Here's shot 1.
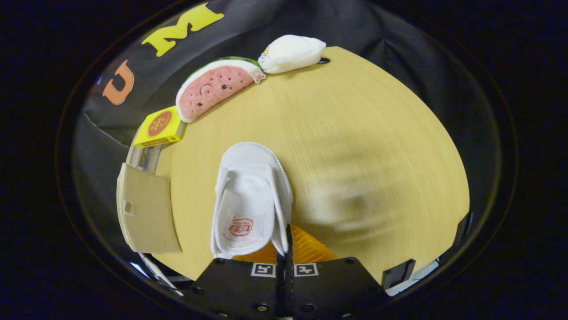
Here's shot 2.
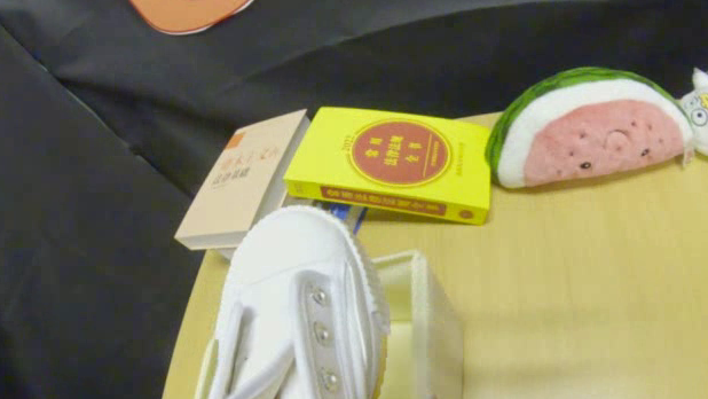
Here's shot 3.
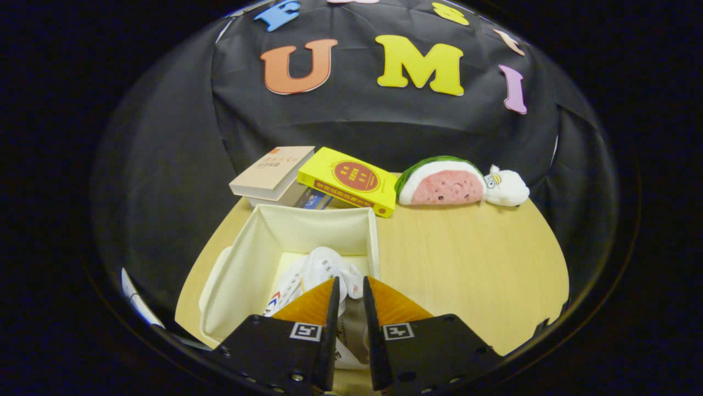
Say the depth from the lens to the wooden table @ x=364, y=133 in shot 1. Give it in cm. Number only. 21.2
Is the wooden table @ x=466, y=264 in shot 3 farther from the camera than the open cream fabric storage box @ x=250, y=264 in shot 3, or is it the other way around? wooden table
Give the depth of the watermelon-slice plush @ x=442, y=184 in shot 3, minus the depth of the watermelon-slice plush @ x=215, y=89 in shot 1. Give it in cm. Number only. 13.1
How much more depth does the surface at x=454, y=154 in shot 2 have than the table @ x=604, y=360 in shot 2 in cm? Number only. 22.2
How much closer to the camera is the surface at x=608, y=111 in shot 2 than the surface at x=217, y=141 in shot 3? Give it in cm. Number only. 24.6
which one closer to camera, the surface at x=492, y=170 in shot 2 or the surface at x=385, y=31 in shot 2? surface at x=492, y=170 in shot 2
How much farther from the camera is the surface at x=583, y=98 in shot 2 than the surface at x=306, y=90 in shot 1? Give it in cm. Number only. 8.0
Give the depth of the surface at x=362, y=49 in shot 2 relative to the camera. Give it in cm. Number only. 65.1
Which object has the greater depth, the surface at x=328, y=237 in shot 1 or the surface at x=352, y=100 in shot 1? surface at x=352, y=100 in shot 1
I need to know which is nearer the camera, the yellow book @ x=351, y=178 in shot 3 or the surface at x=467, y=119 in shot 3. yellow book @ x=351, y=178 in shot 3
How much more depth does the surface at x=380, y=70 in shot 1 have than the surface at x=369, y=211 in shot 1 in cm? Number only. 9.3
